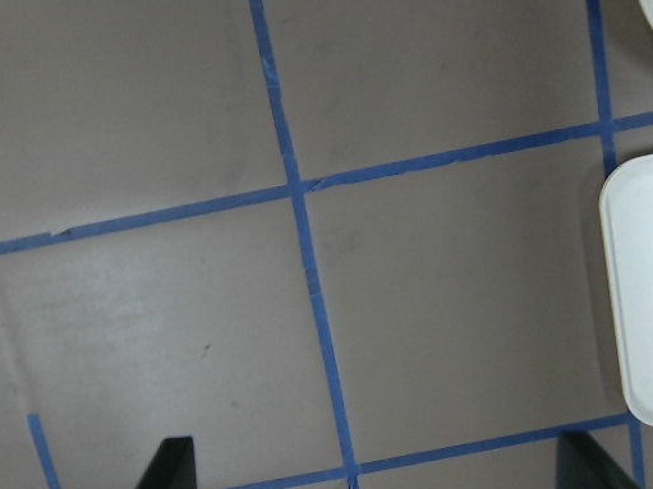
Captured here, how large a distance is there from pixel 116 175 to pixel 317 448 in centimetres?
27.1

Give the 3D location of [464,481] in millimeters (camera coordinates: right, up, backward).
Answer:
(116, -200, -503)

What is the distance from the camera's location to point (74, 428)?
0.489 meters

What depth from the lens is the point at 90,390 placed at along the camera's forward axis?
1.583ft

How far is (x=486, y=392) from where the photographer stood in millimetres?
486

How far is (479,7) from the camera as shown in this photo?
0.422m

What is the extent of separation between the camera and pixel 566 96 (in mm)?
436

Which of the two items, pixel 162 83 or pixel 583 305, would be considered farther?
pixel 583 305

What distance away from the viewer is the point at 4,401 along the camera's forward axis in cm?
48.4

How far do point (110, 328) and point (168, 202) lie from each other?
0.113 m

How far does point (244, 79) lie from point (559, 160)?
0.794 ft

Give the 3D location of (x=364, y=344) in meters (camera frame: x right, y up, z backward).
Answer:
(0.031, -0.080, -0.476)

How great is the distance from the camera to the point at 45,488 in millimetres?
501

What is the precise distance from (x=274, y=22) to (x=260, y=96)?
53 mm

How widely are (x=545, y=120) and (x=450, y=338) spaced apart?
0.183 metres

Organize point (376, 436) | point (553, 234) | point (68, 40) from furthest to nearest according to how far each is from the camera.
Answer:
point (376, 436) → point (553, 234) → point (68, 40)

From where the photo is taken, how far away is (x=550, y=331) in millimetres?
475

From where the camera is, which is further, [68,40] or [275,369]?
[275,369]

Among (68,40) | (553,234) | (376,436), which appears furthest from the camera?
(376,436)

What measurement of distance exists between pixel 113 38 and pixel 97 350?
0.786 ft

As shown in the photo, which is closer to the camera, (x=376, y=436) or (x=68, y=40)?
(x=68, y=40)

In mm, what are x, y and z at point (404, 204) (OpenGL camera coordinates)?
(59, 30, -452)

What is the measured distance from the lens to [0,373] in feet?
1.571
